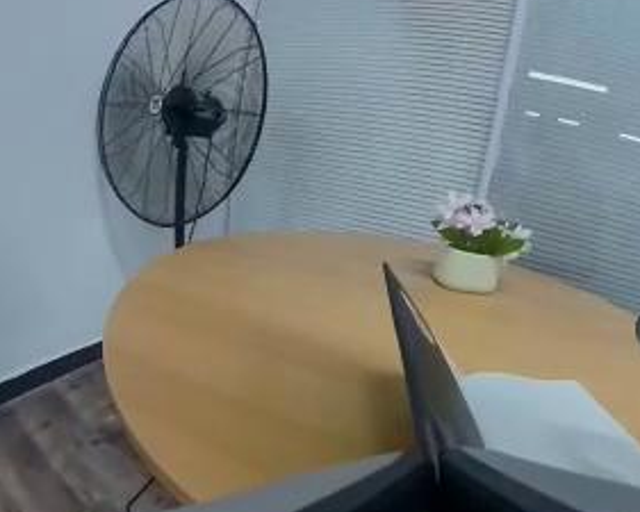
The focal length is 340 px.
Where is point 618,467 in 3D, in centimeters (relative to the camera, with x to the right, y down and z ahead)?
(22.0, 16.9, 17.0)

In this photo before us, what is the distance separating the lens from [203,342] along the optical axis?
0.36m

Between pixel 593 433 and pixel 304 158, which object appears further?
pixel 304 158

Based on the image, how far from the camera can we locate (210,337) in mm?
370

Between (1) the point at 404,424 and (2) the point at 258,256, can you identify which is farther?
(2) the point at 258,256

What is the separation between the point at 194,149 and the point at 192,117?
13.1 centimetres

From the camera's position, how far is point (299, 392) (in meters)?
0.29

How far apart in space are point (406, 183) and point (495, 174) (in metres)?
0.32

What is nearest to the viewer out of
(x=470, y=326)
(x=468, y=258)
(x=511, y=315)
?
(x=470, y=326)

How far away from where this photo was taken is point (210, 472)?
20.0 cm

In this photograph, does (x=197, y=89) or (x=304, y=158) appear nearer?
(x=197, y=89)

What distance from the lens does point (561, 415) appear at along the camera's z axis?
0.24 meters

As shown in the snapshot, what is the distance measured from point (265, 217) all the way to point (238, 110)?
1.544 feet

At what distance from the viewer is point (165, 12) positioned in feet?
3.42

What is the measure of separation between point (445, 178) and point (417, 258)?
0.45 meters

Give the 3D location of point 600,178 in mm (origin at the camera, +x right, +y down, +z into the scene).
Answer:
(865, -272, 840)

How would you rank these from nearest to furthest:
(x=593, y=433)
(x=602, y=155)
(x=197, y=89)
(x=593, y=433), (x=602, y=155), (x=197, y=89)

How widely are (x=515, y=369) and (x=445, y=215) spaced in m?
0.34

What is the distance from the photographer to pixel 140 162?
1.19 m

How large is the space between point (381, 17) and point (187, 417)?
1.39 metres

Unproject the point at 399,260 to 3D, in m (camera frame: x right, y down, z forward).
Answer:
(0.182, 0.009, 0.786)

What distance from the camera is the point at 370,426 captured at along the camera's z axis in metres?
0.25

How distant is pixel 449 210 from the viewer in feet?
2.00
